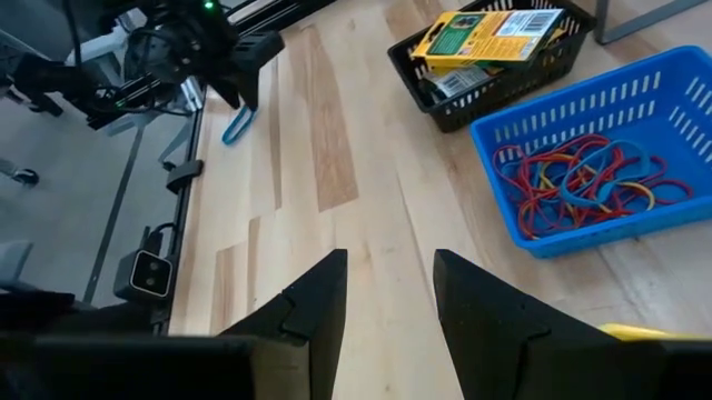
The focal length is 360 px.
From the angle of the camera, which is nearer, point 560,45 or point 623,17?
point 560,45

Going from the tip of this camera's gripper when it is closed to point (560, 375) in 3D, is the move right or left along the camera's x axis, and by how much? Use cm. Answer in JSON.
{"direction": "right", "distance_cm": 1.8}

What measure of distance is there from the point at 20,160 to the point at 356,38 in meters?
3.650

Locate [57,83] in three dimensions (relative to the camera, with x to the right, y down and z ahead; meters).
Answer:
(-0.528, -0.209, 0.629)

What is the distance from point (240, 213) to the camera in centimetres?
42.0

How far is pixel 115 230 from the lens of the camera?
1.907m

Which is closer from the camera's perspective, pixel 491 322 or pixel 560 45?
pixel 491 322

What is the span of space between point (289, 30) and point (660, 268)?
0.590 meters

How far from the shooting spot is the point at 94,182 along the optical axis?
89.38 inches

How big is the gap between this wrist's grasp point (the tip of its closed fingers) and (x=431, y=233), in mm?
209

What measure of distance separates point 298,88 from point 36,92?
19.30 inches

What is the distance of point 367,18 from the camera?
0.530 meters

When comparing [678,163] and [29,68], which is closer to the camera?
[678,163]

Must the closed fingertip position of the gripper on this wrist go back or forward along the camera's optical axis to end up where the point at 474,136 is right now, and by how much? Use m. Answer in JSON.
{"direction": "forward", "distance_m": 0.164}

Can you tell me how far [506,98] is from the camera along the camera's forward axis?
0.335 m

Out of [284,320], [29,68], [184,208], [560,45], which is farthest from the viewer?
[29,68]

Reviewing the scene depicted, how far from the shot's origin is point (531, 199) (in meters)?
0.267

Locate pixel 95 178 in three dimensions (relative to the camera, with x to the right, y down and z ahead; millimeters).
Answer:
(-1678, -154, 2290)

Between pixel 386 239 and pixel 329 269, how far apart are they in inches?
9.49

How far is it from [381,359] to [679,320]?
0.192 m

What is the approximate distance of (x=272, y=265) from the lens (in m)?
0.364

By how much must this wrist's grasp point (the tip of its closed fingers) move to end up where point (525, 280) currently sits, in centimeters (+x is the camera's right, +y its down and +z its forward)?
(11.2, 3.9, 15.2)

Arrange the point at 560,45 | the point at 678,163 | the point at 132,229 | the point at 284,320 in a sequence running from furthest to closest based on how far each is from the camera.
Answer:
the point at 132,229 → the point at 560,45 → the point at 678,163 → the point at 284,320

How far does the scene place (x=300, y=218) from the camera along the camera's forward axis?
14.95 inches

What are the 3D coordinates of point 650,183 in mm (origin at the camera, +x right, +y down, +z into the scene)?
(211, -13, 257)

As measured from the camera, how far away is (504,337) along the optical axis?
6.4 centimetres

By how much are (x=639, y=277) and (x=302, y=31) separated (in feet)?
1.827
